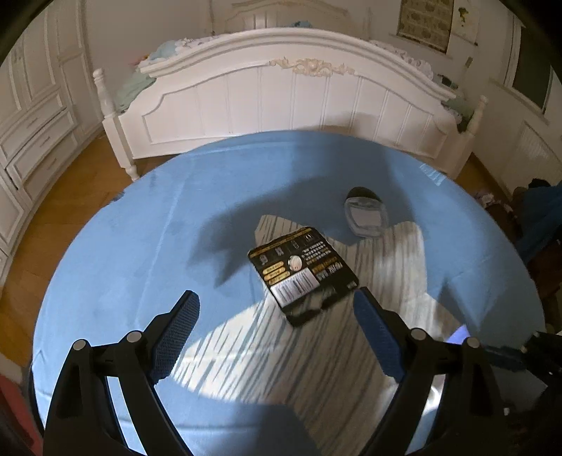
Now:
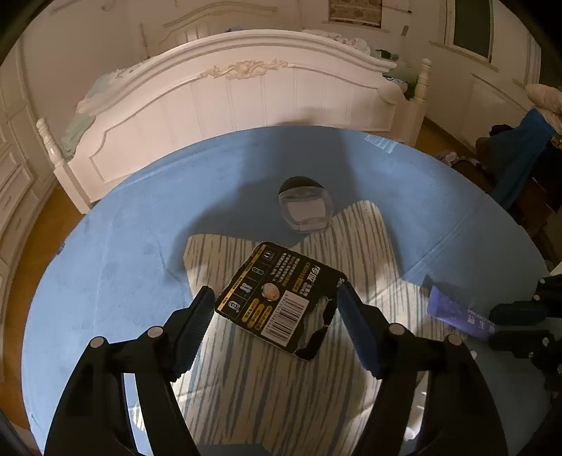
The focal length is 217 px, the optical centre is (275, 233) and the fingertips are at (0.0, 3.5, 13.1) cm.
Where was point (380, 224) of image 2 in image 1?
[420, 244]
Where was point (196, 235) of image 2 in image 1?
[269, 215]
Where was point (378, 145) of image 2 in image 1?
[430, 175]
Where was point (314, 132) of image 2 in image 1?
[370, 147]
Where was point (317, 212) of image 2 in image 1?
[374, 221]
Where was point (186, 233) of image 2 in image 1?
[259, 211]
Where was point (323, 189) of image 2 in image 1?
[381, 203]
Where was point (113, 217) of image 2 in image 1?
[184, 180]
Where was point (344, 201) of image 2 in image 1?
[395, 218]
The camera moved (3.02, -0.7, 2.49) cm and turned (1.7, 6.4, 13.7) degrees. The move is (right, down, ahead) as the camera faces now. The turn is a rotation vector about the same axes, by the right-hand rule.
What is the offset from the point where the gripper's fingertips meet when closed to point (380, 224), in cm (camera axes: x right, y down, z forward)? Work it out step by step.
Match in image 1: (420, 244)
Lens distortion: too large to triangulate
Depth by eye ≈ 15.3 cm
Right of the camera ≈ 8.1 cm
Down from the camera ≈ -0.7 cm
Offset = (right, down, depth) - fingertips = (8.1, -0.7, 15.3) - (0.0, 3.5, 13.1) = (8.1, -4.2, 2.2) cm
Between the fingers? no
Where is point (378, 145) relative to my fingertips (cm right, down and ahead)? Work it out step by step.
Match in image 1: (430, 175)
Lens distortion: too large to triangulate
Depth by eye ≈ 21.7 cm
Right of the camera ≈ 12.1 cm
Down from the camera ≈ -10.3 cm
Offset = (right, down, depth) - fingertips = (12.1, -10.3, 21.7) - (0.0, 3.5, 13.1) = (12.1, -13.8, 8.6) cm
Between the fingers? no
